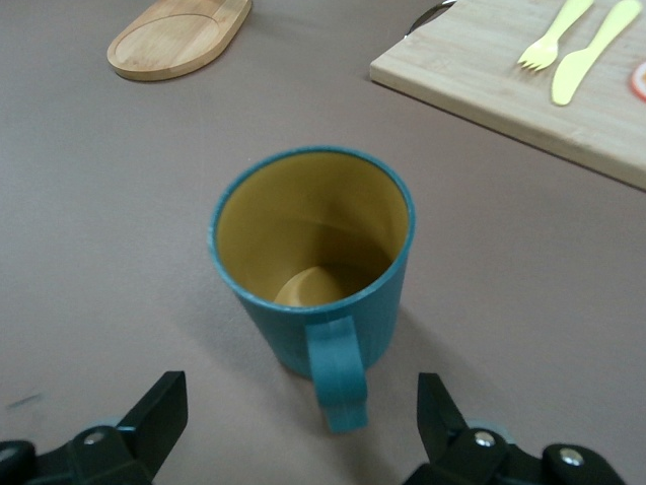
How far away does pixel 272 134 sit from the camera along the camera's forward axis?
0.342m

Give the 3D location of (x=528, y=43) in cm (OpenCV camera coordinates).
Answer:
(18.8, -18.2, 35.5)

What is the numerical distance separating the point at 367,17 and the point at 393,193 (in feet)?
1.197

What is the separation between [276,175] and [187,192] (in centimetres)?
15.2

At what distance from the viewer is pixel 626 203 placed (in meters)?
0.261

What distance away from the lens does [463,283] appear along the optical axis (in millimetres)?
238

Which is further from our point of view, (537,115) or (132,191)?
(132,191)

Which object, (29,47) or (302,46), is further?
(29,47)

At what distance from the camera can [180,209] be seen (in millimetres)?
301

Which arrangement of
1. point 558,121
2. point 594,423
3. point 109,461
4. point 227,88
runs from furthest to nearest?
point 227,88
point 558,121
point 594,423
point 109,461

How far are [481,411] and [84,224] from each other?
301 millimetres

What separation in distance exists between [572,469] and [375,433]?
118 millimetres

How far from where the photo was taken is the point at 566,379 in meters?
0.200

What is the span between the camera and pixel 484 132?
316mm

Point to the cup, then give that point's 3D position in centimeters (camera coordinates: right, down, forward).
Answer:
(383, 293), at (2.3, 1.9, 14.8)

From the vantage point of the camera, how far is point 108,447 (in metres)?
0.102

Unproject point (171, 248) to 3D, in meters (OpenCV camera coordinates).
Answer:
(-0.107, 0.004, 0.280)

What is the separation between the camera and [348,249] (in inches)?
9.21
